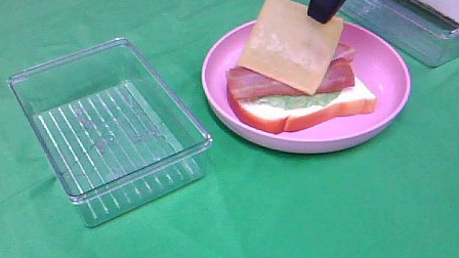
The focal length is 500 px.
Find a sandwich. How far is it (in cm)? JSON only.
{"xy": [292, 81], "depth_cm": 50.9}
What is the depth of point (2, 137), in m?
0.524
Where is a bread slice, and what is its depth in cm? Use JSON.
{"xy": [356, 100], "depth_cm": 50.6}
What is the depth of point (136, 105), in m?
0.545
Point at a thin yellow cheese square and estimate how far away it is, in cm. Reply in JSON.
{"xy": [289, 49], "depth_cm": 51.4}
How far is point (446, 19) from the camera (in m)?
0.622
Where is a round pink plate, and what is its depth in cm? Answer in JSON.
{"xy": [378, 65], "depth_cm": 55.0}
